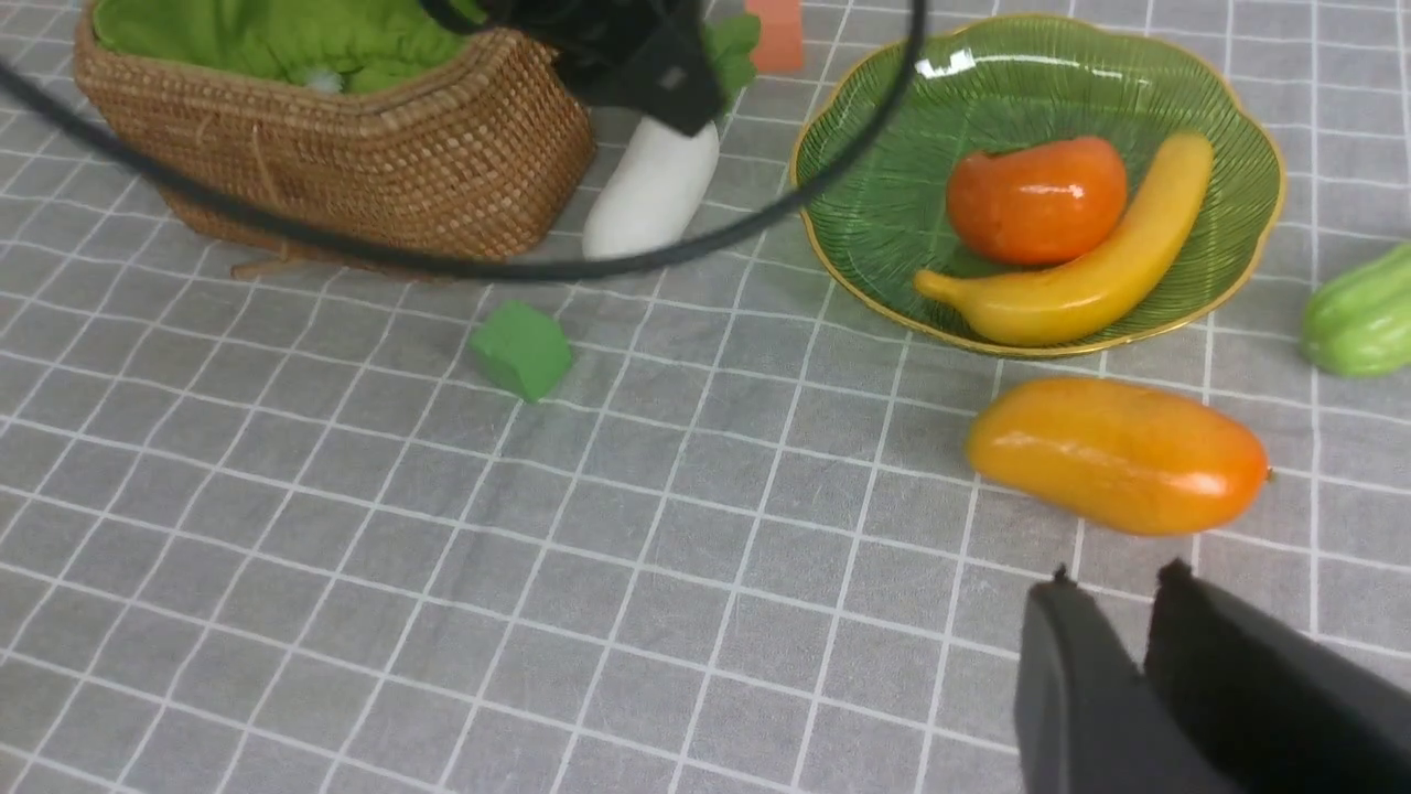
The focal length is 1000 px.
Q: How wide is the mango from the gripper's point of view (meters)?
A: Around 0.062 m.
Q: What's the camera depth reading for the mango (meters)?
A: Around 0.419 m.
